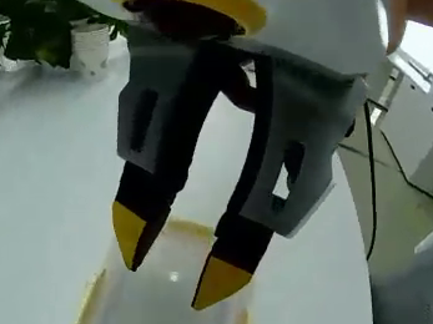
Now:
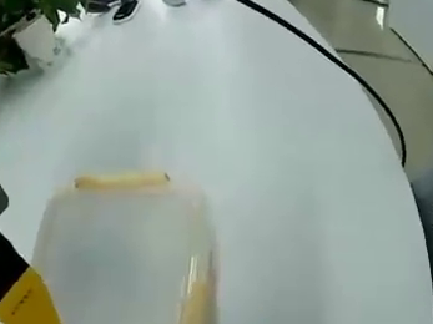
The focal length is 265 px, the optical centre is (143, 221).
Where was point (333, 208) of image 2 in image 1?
[309, 283]
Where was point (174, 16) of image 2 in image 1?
hidden
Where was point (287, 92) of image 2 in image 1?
hidden
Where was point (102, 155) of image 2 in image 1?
hidden
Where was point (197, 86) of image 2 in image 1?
[226, 156]
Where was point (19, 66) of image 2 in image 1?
[59, 62]
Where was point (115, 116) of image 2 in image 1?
hidden
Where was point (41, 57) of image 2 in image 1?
[87, 64]
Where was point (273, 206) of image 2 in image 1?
[269, 271]
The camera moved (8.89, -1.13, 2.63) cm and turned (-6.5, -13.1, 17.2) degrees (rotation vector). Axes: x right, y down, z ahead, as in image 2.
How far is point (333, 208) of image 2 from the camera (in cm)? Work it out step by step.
Match in image 1: (309, 283)
Lens distortion: too large to triangulate
Depth by eye ≈ 17.3 cm
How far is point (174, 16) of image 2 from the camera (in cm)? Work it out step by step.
Match in image 1: hidden, so can't triangulate
Depth by eye ≈ 39.1 cm
